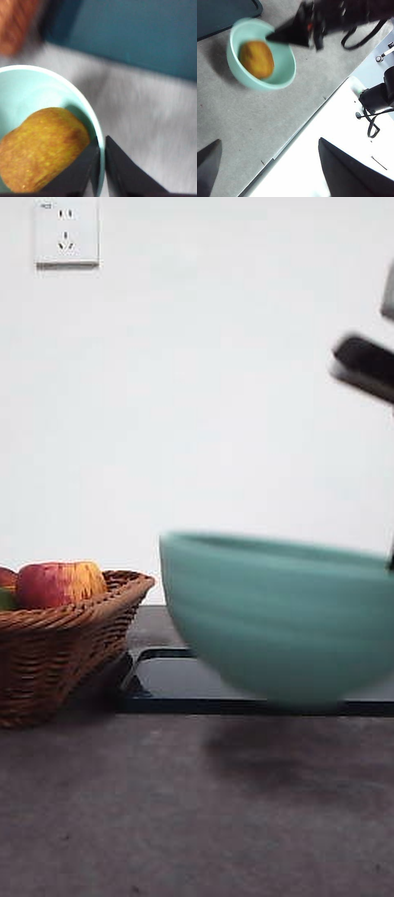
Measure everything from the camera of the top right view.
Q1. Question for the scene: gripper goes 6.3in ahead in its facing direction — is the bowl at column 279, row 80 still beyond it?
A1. Yes.

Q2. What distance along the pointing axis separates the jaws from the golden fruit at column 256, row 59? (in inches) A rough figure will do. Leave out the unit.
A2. 9

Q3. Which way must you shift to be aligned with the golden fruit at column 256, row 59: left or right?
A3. left

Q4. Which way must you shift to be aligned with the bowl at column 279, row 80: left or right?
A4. right

